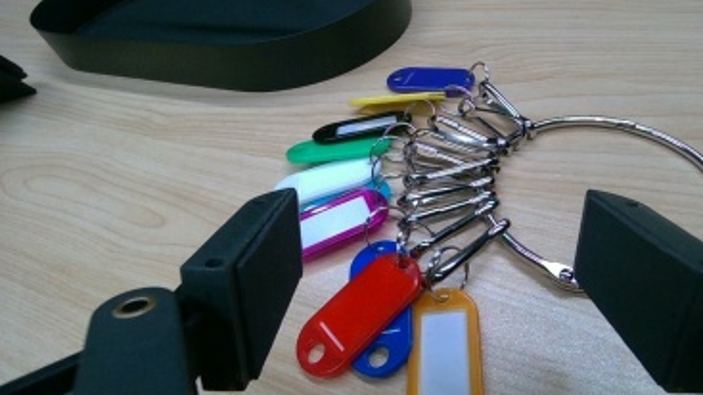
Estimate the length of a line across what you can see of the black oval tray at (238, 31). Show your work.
Real size ≈ 24.3 cm
Edges: (39, 31), (403, 31)
Apparent size = 403 - 39 = 364 px
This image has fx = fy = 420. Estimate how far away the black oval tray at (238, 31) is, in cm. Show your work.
Depth = focal length · real size / apparent size = 420 · 24.3 / 364 = 28.0 cm
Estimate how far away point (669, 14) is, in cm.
23.0
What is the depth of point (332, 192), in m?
0.17
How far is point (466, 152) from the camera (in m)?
0.17
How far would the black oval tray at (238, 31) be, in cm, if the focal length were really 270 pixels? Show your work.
Depth = focal length · real size / apparent size = 270 · 24.3 / 364 = 18.0 cm
